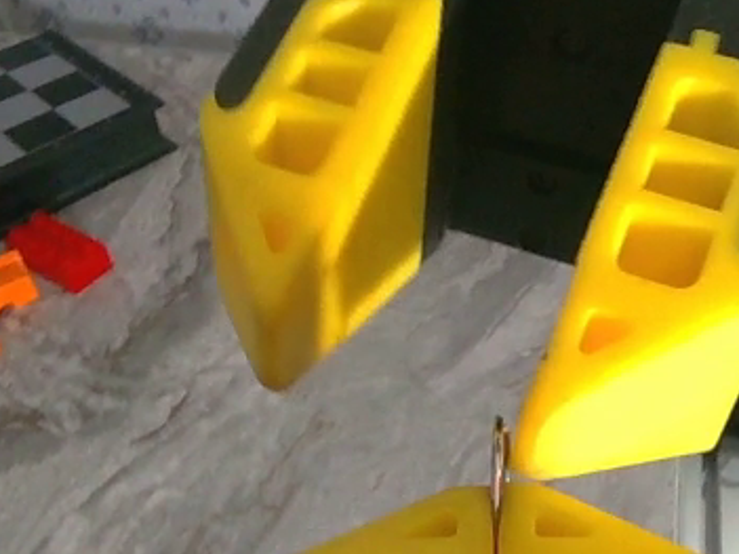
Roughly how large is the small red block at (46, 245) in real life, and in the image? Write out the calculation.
True size ≈ 6.5 cm
Edges: (15, 228), (100, 275)
Size in pixels = √((100 − 15)² + (275 − 228)²) = 97 px
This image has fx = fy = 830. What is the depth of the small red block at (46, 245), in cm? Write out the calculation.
Distance from the camera = focal length × true size / size in pixels = 830 × 6.5 / 97 = 55.6 cm
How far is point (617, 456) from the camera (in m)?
0.10
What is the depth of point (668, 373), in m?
0.10
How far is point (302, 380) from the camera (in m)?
0.46
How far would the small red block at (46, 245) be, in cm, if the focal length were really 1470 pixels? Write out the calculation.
Distance from the camera = focal length × true size / size in pixels = 1470 × 6.5 / 97 = 98.5 cm
